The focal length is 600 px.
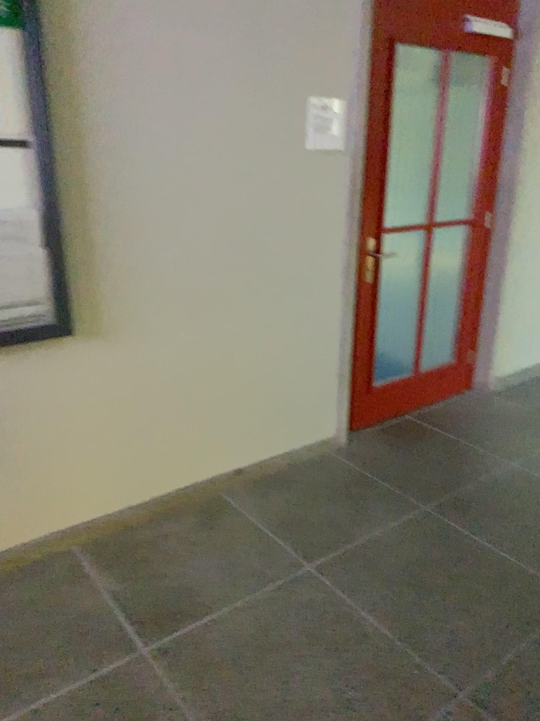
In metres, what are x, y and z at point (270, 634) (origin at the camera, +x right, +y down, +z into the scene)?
(0.00, 0.91, 1.94)

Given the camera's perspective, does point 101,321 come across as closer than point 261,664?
No

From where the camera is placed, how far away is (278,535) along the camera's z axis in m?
2.44

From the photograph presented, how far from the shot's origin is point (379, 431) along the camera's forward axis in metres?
3.35

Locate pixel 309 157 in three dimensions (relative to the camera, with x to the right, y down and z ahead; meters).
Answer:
(0.18, -0.86, 2.62)

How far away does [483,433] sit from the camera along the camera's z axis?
332 cm

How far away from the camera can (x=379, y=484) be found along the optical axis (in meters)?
2.82

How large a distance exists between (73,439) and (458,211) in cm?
277

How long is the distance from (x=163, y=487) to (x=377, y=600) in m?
1.03

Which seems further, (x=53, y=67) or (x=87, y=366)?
(x=87, y=366)

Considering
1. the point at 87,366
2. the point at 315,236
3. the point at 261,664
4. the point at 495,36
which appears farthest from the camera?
the point at 495,36

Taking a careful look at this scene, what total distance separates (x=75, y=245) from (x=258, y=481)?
54.2 inches

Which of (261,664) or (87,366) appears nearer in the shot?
(261,664)

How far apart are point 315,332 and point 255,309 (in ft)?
1.32

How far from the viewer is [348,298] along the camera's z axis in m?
3.11

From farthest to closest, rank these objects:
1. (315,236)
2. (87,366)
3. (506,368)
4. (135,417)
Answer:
(506,368)
(315,236)
(135,417)
(87,366)

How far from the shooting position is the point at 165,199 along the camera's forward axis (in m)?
2.26

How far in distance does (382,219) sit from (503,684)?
292 centimetres

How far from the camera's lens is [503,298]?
3.66 meters

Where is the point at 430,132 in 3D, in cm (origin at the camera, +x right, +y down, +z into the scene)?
(101, -138, 373)

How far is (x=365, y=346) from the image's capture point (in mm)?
3266

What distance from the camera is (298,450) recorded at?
306 cm

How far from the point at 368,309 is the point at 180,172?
1364 millimetres
